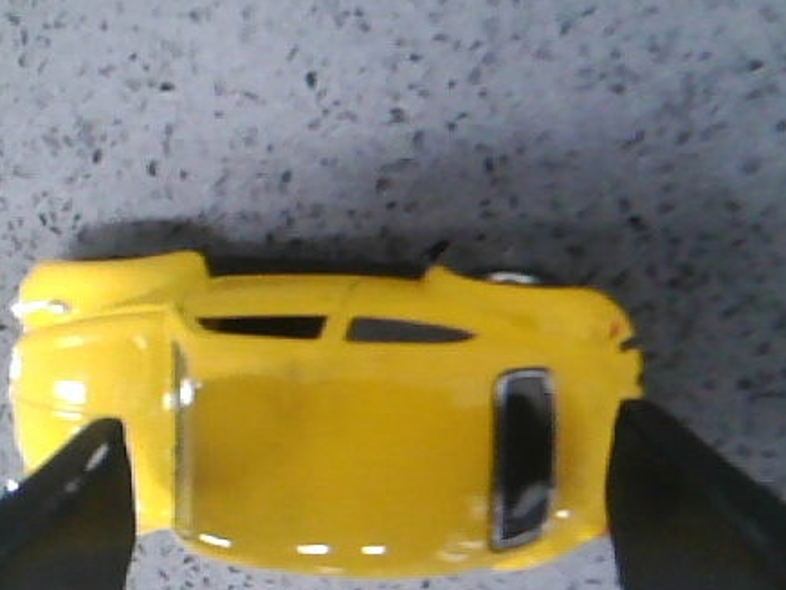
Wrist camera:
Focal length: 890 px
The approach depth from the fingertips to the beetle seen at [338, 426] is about 9 millimeters.
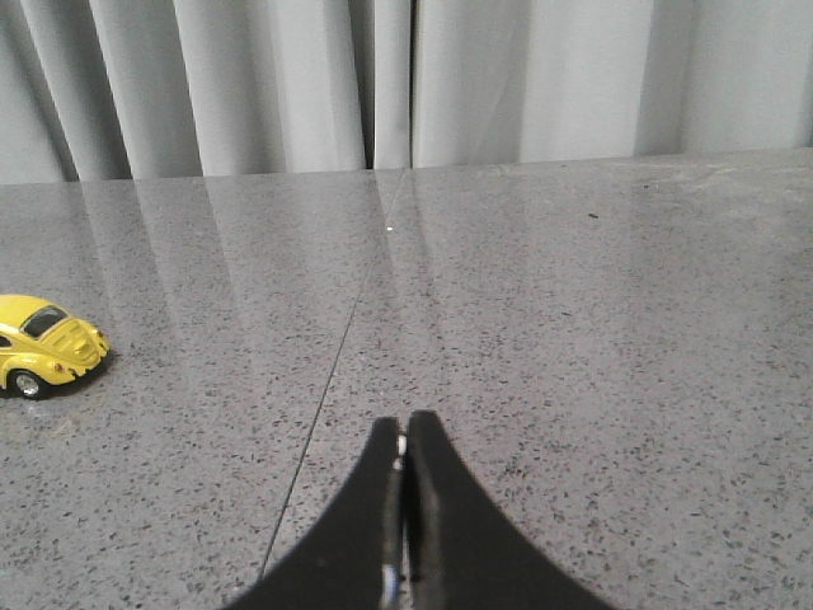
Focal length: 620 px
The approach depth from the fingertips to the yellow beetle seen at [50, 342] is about 181 millimeters.
